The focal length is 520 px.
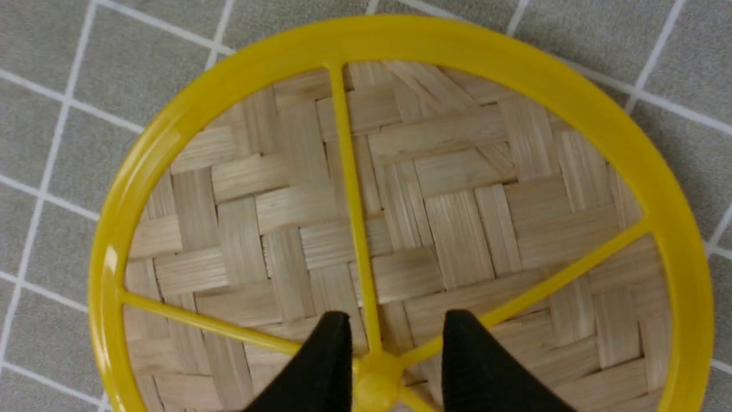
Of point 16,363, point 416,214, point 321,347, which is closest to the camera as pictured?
point 321,347

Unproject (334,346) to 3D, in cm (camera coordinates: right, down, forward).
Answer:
(-0.8, 2.5, 9.8)

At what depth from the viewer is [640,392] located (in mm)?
171

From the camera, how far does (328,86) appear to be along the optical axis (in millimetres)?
169

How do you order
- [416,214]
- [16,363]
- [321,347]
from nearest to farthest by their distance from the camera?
[321,347] < [416,214] < [16,363]

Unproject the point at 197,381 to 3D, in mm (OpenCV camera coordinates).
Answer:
(-64, 59, 185)

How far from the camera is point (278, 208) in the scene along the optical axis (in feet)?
0.559

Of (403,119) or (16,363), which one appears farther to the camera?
(16,363)

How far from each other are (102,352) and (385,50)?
0.151 meters

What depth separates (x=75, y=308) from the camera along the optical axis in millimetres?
221

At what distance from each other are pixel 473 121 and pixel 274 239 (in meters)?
0.075

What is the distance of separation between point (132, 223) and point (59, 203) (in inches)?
2.00

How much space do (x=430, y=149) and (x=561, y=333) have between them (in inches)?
2.87

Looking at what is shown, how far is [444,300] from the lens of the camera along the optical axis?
16.8 cm

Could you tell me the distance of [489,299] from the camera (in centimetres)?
16.6

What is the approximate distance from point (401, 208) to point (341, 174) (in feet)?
0.074

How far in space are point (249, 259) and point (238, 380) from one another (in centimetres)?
4.4

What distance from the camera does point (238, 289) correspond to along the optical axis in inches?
6.93

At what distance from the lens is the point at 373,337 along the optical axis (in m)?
0.171

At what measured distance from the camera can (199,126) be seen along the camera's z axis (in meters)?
0.176

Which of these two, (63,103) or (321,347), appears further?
(63,103)

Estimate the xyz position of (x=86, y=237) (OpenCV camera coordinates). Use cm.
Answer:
(-11.9, 0.9, 21.3)
